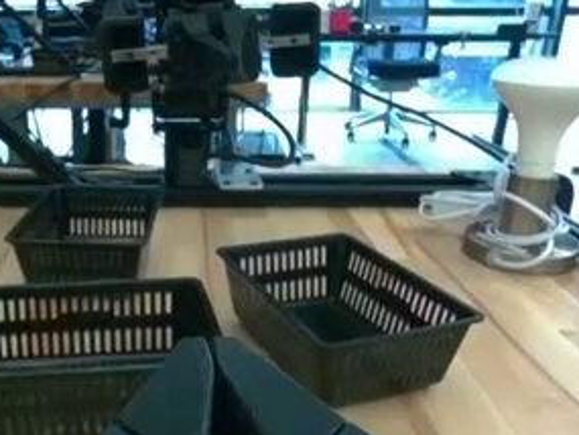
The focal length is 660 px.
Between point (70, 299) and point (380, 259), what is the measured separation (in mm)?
226

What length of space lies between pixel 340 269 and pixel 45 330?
0.234m

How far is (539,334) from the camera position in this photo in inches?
20.35

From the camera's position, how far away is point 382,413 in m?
0.404

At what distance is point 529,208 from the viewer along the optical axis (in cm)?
63.8

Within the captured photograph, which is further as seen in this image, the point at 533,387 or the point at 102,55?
the point at 102,55

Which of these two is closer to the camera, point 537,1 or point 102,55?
point 102,55

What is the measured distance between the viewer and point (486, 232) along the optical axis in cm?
66.2

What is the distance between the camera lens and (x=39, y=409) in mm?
329

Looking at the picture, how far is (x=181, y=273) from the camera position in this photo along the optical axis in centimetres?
57.8

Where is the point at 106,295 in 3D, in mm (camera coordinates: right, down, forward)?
(-121, 51, 424)

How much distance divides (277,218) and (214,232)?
83 mm

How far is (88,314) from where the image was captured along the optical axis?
0.422m

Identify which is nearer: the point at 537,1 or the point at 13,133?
the point at 13,133

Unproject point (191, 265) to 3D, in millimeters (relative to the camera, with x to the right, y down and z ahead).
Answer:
(-89, 43, 595)

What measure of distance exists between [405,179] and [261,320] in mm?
425

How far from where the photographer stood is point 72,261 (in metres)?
0.500

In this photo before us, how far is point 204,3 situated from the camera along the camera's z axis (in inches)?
22.18

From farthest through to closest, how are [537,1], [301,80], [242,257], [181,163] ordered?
[537,1] > [181,163] > [301,80] > [242,257]

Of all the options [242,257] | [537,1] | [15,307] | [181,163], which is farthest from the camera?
[537,1]

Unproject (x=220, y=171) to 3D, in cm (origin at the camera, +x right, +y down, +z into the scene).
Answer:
(-8.4, -5.4, 78.7)

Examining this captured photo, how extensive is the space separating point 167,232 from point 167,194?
0.085 metres

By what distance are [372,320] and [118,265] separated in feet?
0.644
